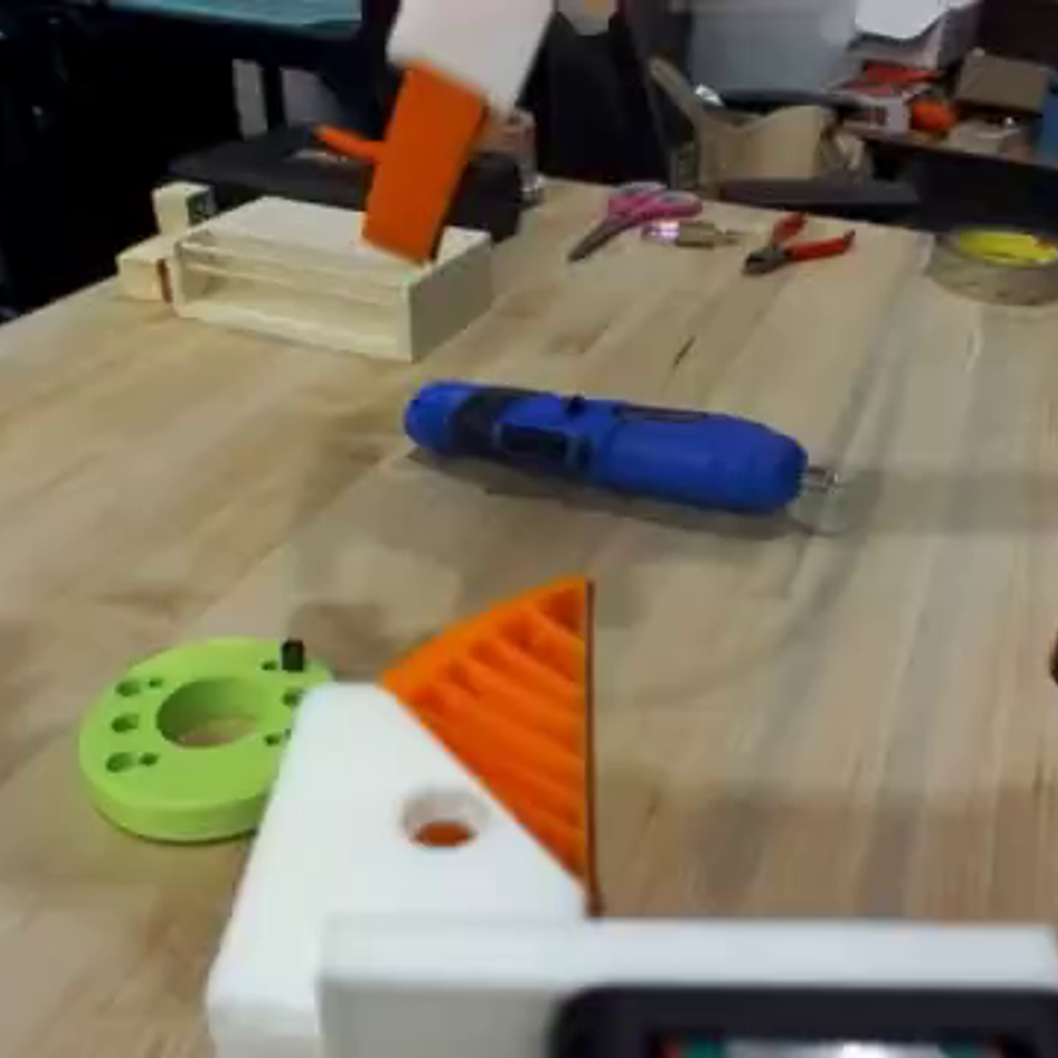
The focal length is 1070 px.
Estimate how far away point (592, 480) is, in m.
0.538
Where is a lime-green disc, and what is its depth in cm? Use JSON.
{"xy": [183, 736], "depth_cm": 39.0}
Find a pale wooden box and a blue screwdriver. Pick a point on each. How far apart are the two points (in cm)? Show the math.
Pale wooden box: at (274, 268), depth ≈ 70.1 cm
Blue screwdriver: at (686, 456), depth ≈ 51.1 cm
Difference in the image plane ≈ 28.5 cm
Depth difference = 70.1 - 51.1 = 19.0 cm
Total distance = √(difference in the image plane² + depth difference²) = √(28.5² + 19.0²) = 34.3 cm
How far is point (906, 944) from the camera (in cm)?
10.5
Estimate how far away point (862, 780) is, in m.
0.387
